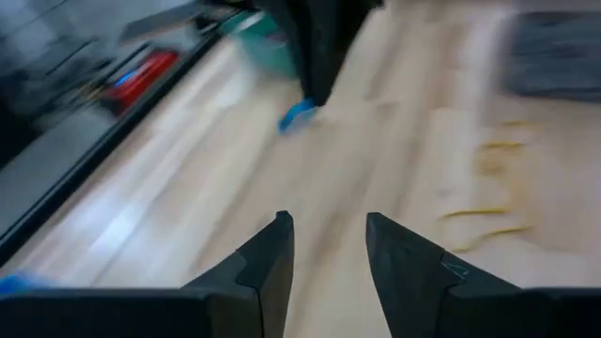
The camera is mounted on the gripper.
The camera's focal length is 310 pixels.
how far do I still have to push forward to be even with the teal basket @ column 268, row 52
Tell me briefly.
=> 355mm in the pointing direction.
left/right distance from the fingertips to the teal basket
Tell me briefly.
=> Approximately 60mm to the left.
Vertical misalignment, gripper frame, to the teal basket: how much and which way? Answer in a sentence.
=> Nudge it 68mm up.
